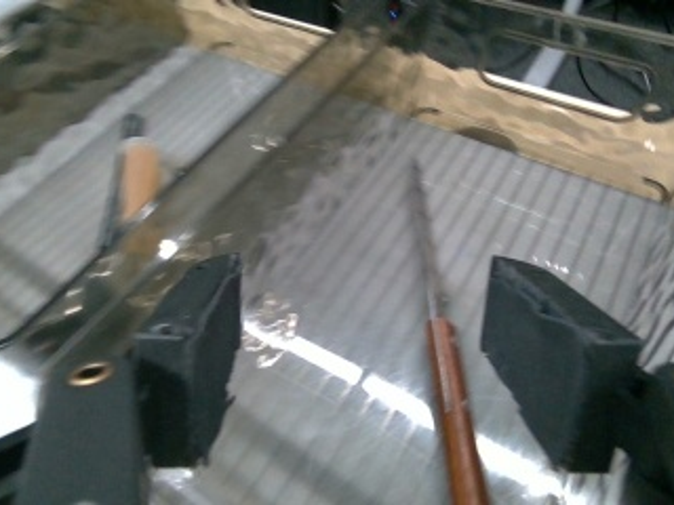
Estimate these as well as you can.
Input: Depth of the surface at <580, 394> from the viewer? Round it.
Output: The estimated depth of the surface at <580, 394> from the camera is 7 cm.
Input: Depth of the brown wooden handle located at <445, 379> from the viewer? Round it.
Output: The estimated depth of the brown wooden handle located at <445, 379> from the camera is 19 cm.
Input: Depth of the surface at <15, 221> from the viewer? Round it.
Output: The estimated depth of the surface at <15, 221> from the camera is 26 cm.
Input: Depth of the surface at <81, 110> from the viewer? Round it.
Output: The estimated depth of the surface at <81, 110> from the camera is 29 cm.
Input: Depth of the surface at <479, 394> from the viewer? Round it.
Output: The estimated depth of the surface at <479, 394> from the camera is 19 cm.
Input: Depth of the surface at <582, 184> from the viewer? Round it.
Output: The estimated depth of the surface at <582, 184> from the camera is 26 cm.
